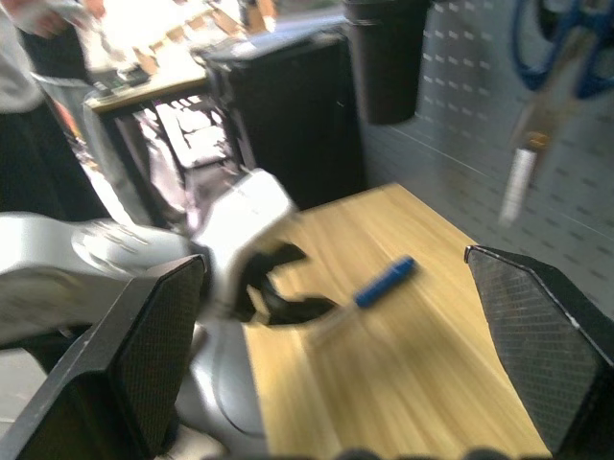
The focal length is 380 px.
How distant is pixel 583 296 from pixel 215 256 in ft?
0.736

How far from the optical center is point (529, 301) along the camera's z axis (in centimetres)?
7.7

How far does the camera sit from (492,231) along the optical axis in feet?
1.339

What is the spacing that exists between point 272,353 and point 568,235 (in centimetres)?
28.2

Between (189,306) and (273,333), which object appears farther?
(273,333)

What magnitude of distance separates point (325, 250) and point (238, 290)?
0.767 feet

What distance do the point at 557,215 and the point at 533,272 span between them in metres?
0.288

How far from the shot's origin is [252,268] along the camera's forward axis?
0.284 m

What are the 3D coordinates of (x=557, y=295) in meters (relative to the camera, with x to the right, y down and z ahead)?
(0.048, 0.012, 0.070)

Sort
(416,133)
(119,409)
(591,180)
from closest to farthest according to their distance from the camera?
(119,409) → (591,180) → (416,133)

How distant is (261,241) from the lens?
25.8 cm

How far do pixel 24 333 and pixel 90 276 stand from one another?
55 millimetres

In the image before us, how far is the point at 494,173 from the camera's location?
0.374m

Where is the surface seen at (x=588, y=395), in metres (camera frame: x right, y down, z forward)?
(0.047, 0.027, 0.061)

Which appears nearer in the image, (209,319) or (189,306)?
(189,306)

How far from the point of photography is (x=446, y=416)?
0.925 ft

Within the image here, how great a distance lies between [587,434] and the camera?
0.207 feet

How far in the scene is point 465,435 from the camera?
26.8 centimetres

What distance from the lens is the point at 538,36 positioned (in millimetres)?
269

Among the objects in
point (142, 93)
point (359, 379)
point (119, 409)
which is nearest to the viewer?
point (119, 409)

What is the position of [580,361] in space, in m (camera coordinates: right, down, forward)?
(0.047, 0.022, 0.063)

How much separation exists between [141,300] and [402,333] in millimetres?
320

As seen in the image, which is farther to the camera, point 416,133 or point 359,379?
point 416,133
